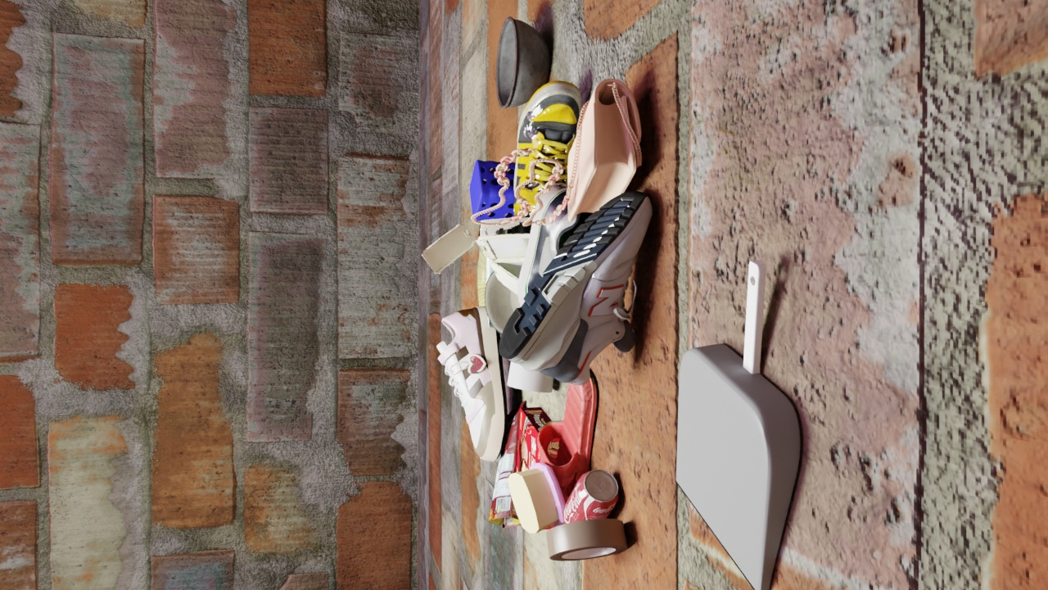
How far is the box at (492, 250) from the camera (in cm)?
111.7
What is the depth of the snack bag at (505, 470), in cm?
136.8
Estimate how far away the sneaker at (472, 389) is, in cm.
140.6
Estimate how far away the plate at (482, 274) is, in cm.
152.6
